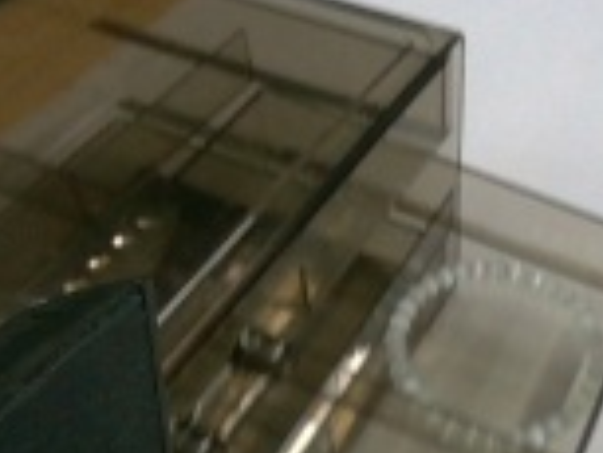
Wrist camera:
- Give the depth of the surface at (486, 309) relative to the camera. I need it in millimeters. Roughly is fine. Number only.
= 296
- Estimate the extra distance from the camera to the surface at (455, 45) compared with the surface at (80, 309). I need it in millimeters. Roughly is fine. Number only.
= 142
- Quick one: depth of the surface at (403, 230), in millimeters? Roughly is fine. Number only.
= 243
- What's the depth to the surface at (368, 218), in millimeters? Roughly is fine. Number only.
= 221
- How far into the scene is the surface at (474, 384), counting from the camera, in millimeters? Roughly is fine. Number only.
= 274
